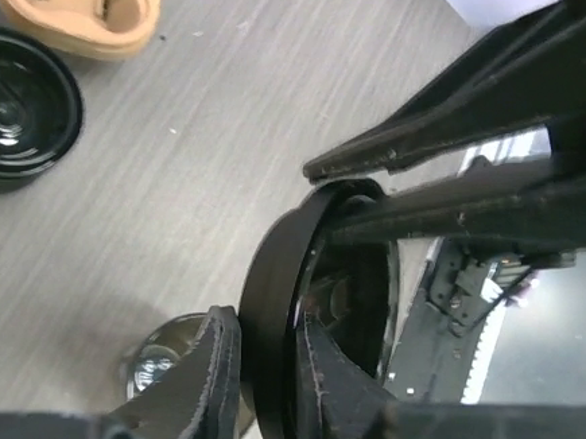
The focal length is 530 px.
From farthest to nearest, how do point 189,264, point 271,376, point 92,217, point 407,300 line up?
point 407,300
point 189,264
point 92,217
point 271,376

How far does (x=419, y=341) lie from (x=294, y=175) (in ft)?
0.70

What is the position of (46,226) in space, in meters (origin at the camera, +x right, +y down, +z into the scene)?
(-0.177, 0.005, 0.374)

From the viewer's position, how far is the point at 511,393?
1.951 ft

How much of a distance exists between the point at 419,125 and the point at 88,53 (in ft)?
1.00

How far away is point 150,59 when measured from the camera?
443 mm

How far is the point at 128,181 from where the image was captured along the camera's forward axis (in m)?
0.41

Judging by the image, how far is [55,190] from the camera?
38.3 cm

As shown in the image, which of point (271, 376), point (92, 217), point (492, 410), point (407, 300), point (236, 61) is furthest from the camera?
point (407, 300)

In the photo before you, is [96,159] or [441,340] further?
[441,340]

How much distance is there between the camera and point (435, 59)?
63.7 cm

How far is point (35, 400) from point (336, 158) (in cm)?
30.6

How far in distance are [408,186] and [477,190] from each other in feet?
1.49

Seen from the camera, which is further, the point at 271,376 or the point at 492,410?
the point at 271,376

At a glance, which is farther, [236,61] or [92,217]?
[236,61]

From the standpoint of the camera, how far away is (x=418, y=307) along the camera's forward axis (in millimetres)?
545

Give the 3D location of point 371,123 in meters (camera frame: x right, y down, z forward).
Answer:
(0.081, -0.100, 0.562)

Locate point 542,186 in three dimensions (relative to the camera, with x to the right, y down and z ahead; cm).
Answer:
(5.4, -0.7, 11.7)

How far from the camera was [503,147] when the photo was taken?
668 millimetres

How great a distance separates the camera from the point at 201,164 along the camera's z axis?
1.473ft

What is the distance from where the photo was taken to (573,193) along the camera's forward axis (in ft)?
0.37

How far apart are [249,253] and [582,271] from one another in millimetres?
500

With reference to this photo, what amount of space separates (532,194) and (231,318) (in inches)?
2.97
